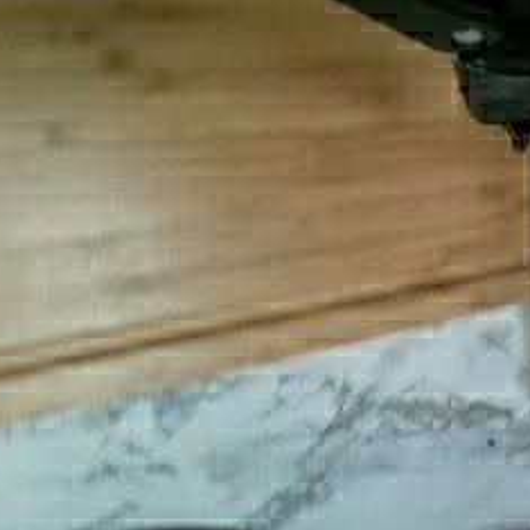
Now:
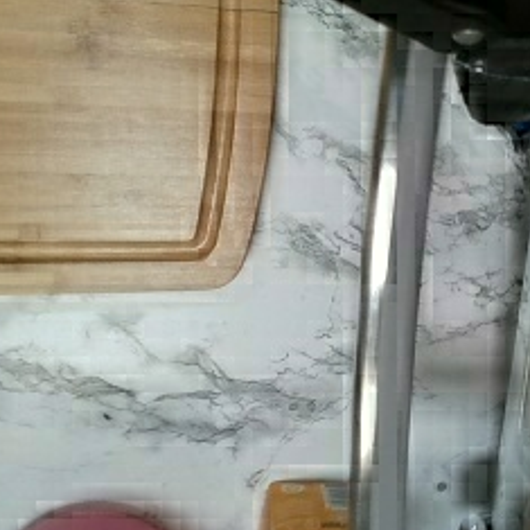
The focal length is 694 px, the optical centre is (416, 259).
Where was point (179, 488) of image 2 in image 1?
out of view
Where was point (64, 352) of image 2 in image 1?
[451, 381]
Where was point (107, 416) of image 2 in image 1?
[490, 442]
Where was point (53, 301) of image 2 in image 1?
[440, 328]
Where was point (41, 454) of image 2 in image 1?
[436, 499]
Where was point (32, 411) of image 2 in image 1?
[427, 453]
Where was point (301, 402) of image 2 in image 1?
out of view
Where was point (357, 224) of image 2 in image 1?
out of view
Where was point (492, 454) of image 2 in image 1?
out of view
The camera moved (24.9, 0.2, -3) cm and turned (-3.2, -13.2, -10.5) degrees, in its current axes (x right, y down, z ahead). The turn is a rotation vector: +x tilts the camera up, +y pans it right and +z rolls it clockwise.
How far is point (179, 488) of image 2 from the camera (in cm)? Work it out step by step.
Same point in image 1: out of view, so can't triangulate
Estimated depth ≈ 36.5 cm
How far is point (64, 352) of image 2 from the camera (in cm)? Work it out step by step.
Same point in image 1: (451, 381)
Lens distortion: small
Without the rotation = (451, 381) rotated by (3.2, 13.2, 10.5) degrees = (594, 364)
Parallax in x = 594 - 64 = 530 px
Pixels from centre = 594 - 416 = 178 px
Depth = (focal length × move right - pixels from centre × move ahead) / parallax = (694 × 24.9 - 178 × (-3)) / 530 = (17280.6 - (-534)) / 530 = 17814.6 / 530 = 33.6 cm
